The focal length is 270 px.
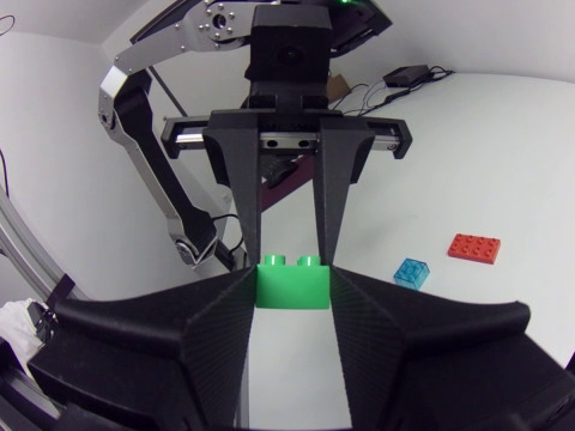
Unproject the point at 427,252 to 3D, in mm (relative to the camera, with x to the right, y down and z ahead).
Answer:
(183, 50, 325)

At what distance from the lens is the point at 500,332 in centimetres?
3.6

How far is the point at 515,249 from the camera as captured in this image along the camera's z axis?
0.751 ft

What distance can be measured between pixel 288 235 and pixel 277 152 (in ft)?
1.389

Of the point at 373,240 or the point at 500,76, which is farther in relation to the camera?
the point at 500,76

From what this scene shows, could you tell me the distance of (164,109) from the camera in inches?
105.02

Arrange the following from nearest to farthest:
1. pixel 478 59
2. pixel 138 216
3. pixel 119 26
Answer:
1. pixel 478 59
2. pixel 138 216
3. pixel 119 26

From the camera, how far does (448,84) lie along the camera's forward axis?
28.25 inches

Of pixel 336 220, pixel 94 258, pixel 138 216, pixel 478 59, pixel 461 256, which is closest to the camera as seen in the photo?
pixel 336 220

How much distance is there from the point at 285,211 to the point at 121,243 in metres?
1.325

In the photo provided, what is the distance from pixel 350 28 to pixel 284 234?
0.484 metres

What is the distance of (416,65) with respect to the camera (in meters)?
0.918

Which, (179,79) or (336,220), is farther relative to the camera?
(179,79)

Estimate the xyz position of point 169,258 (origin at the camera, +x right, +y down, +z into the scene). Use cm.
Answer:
(-86.9, 32.0, 186.8)

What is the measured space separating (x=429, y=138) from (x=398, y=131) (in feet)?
1.519

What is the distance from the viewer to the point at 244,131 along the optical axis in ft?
0.464

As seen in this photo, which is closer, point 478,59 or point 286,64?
point 286,64

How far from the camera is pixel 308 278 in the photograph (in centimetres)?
12.1

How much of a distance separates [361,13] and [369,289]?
0.181 meters

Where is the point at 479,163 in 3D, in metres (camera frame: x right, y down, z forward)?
(0.325, -0.084, 0.373)

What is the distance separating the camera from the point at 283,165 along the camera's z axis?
0.940 metres

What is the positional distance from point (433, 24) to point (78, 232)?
191.6 cm

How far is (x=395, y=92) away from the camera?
35.06 inches
